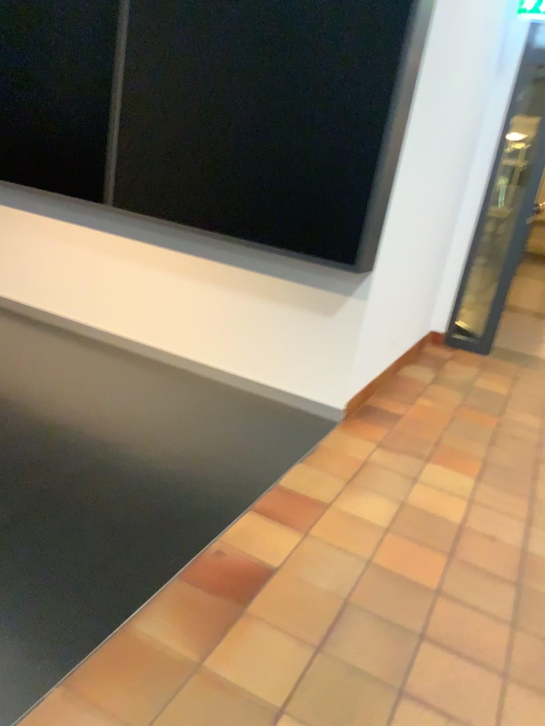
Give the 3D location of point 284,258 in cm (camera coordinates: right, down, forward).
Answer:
(6, -48, 299)

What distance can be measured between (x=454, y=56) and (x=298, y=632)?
130 inches

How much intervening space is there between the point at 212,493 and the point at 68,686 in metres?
1.05

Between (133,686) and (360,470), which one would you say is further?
(360,470)

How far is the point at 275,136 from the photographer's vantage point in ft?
9.42

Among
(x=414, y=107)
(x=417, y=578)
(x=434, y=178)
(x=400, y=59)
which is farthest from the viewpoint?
(x=434, y=178)

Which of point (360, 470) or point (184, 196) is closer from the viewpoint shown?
point (360, 470)

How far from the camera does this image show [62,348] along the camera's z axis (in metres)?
3.81

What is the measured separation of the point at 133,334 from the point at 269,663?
8.10 ft

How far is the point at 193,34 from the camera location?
2957mm

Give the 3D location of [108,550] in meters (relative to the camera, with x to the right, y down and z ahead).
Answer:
(-0.55, 0.66, 2.03)

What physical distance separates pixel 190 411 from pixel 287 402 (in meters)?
0.55

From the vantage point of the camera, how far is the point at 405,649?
1.82m

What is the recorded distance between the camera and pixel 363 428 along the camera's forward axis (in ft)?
11.2

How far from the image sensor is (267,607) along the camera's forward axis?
1902 millimetres

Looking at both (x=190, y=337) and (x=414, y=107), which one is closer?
(x=414, y=107)

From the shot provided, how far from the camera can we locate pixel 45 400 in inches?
121

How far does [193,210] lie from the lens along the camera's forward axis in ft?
10.3

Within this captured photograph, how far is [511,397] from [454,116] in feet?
6.46

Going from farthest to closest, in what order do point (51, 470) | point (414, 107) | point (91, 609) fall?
1. point (414, 107)
2. point (51, 470)
3. point (91, 609)

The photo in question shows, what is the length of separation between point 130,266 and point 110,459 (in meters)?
1.48

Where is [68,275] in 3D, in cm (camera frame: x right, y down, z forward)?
(-133, -52, 394)

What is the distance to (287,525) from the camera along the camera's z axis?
7.76 ft
